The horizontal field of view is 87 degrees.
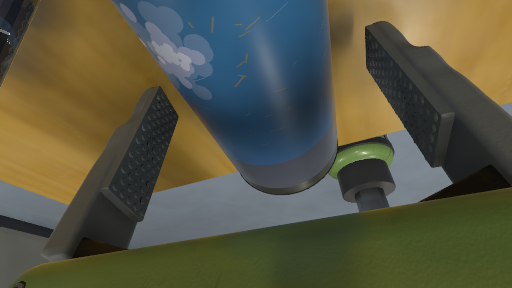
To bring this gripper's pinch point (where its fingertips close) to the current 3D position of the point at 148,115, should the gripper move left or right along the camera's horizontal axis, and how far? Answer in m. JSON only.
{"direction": "left", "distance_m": 0.053}

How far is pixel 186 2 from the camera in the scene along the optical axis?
6.5 centimetres

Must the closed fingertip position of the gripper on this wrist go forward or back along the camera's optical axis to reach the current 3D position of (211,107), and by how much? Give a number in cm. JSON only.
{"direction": "back", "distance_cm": 4.1}

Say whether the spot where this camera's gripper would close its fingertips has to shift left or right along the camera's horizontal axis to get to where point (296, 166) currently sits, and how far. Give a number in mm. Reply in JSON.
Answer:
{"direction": "right", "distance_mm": 18}

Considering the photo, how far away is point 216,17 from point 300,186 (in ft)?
0.36

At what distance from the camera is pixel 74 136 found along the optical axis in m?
0.21

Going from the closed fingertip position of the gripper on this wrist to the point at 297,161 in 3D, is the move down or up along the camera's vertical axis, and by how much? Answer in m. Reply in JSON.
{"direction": "down", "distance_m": 0.043}

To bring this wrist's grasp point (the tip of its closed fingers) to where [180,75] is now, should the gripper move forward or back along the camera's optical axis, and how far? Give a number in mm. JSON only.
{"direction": "back", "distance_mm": 52}

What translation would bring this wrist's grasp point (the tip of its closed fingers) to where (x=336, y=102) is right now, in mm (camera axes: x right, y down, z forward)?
(57, 4, 59)

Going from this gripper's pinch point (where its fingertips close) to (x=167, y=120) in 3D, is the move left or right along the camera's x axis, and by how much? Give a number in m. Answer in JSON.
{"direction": "left", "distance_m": 0.049}

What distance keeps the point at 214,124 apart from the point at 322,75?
0.05 m

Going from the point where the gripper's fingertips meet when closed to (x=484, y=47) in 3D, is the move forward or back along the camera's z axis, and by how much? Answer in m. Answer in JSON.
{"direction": "forward", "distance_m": 0.027}

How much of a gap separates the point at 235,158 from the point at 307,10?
0.08 metres

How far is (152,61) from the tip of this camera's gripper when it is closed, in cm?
6.7

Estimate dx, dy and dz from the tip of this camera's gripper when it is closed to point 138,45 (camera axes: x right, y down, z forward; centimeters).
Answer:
(-6.7, -1.9, 0.8)

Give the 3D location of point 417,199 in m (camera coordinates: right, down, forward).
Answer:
(1.494, 0.513, 2.523)

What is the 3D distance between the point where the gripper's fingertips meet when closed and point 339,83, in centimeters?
6.9

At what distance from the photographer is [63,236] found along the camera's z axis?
8.1 cm

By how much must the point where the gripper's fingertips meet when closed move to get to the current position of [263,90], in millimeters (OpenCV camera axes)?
(0, 17, -50)

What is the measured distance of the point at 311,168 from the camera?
14.6cm
